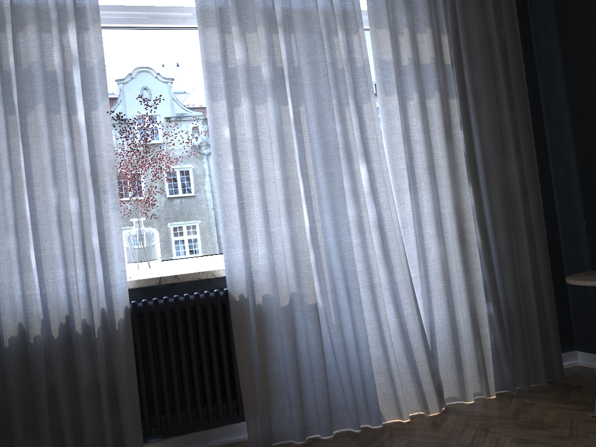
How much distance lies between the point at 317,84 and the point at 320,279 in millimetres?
954

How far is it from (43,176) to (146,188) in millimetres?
580

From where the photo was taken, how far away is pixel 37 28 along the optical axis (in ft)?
7.30

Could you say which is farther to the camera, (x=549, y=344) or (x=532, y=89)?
(x=532, y=89)

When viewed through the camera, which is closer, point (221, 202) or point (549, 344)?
point (221, 202)

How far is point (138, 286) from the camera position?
7.83ft

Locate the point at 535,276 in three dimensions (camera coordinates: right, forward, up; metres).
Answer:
(1.32, 2.87, -0.25)

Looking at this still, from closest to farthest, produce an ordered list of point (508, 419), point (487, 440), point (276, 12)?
1. point (487, 440)
2. point (508, 419)
3. point (276, 12)

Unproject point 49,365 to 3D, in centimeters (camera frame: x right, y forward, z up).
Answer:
(-104, 216, -56)

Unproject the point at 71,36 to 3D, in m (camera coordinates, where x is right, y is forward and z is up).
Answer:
(-1.00, 2.28, 0.86)

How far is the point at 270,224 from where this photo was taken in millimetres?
2414

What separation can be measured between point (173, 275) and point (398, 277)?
109 cm

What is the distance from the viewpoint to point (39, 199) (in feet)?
7.05

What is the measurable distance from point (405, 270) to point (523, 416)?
0.85 metres

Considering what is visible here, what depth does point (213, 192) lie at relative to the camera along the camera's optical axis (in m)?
2.78

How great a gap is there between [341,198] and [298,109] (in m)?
0.47

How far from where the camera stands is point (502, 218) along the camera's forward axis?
9.11ft

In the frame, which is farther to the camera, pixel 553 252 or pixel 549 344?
pixel 553 252

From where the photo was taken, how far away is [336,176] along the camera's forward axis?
2504 millimetres

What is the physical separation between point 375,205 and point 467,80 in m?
0.91

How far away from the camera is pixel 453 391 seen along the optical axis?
267 cm

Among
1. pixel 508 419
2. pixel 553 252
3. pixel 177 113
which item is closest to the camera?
pixel 508 419

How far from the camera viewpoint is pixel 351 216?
2.55 meters
